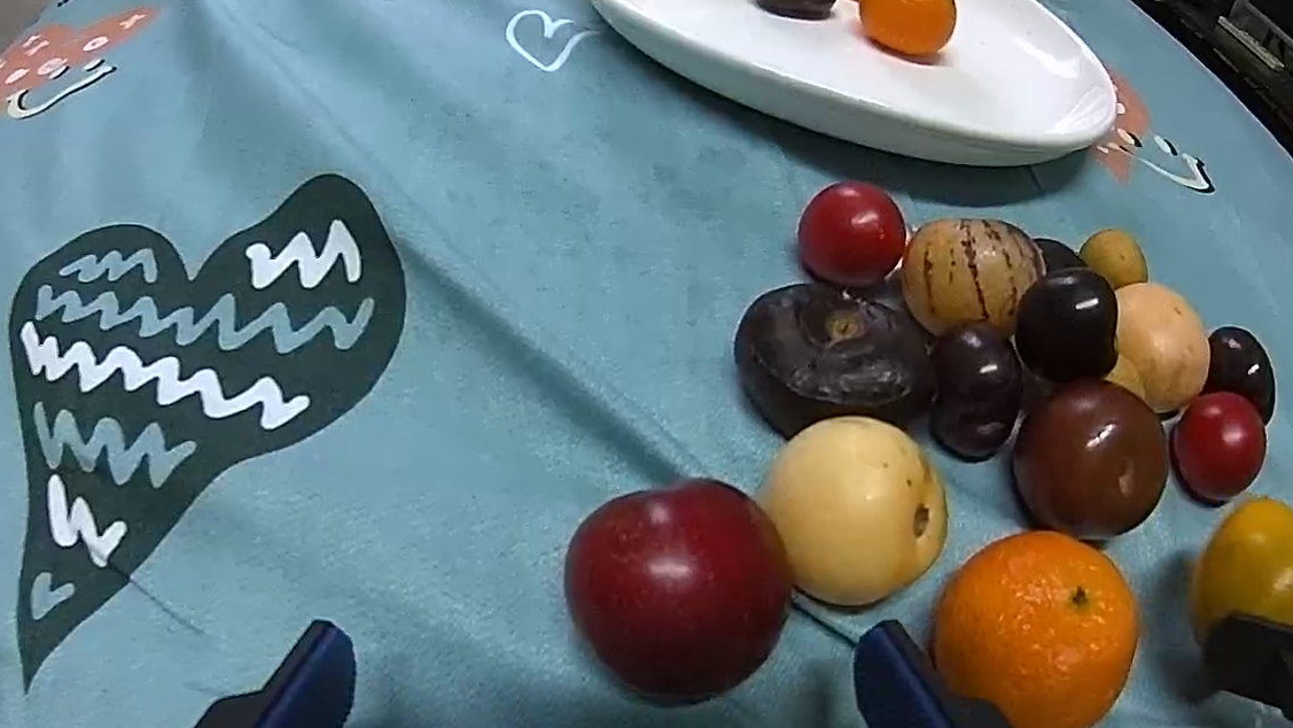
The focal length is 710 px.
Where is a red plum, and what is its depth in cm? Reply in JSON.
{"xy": [678, 587], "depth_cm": 11.0}
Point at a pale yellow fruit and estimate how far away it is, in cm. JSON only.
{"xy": [856, 510], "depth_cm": 12.0}
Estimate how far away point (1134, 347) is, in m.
0.163
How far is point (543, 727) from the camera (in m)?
0.126
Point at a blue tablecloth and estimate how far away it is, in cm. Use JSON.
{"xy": [374, 108], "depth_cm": 23.4}
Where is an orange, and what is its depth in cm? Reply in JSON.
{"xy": [1036, 633], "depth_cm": 10.8}
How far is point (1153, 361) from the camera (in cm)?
15.9
